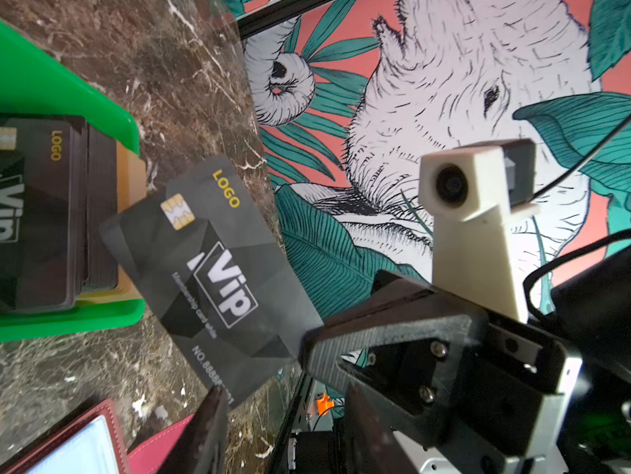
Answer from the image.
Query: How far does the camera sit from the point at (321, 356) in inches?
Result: 5.1
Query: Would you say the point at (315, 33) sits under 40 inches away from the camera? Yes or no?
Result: Yes
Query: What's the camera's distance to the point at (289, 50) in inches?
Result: 27.2
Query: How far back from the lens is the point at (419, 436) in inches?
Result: 5.8
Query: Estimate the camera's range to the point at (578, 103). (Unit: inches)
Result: 24.1
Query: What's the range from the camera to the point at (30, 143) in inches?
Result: 4.9
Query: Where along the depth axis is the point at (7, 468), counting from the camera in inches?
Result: 4.8
